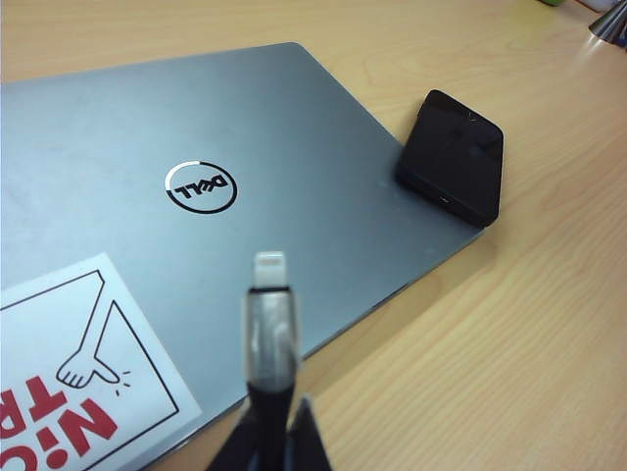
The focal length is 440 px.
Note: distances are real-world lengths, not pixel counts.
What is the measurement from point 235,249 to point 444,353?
0.138 metres

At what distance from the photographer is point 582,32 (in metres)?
0.711

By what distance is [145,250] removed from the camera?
0.732 feet

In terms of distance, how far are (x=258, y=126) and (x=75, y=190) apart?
0.124 meters

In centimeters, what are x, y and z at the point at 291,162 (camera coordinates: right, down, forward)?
(-2.0, -4.9, 29.5)

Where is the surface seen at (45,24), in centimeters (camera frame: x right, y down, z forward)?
(-20.9, -16.0, 33.6)

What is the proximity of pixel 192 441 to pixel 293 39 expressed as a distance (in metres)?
0.366

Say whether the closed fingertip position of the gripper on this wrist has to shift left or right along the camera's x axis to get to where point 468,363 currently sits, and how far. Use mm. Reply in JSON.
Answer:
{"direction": "right", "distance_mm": 97}

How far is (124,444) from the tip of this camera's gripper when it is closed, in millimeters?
110

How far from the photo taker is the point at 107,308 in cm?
20.0

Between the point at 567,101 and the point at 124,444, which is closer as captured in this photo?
the point at 124,444

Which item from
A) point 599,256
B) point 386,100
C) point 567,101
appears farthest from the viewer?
point 567,101

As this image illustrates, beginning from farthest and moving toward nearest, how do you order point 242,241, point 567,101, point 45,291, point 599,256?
point 567,101 > point 599,256 > point 242,241 > point 45,291

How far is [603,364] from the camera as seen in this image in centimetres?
29.9

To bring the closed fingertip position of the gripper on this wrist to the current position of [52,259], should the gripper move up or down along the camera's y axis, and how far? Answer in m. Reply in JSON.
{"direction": "up", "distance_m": 0.027}

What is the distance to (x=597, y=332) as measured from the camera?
1.035 feet

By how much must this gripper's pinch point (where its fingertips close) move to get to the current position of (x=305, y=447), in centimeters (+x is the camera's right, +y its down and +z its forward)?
(0.6, -0.1, -1.6)

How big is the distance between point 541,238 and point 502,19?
42.3 cm

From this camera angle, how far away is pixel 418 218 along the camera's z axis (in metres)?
0.302

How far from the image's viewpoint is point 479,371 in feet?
0.872

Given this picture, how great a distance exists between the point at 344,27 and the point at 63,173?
34.5 cm

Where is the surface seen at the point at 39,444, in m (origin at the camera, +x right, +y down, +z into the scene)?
(-0.104, 0.076, 0.163)

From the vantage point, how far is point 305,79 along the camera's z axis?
357mm

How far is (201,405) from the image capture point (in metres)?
0.189

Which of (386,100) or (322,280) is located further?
(386,100)

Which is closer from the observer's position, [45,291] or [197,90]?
[45,291]

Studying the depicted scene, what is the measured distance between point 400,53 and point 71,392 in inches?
17.24
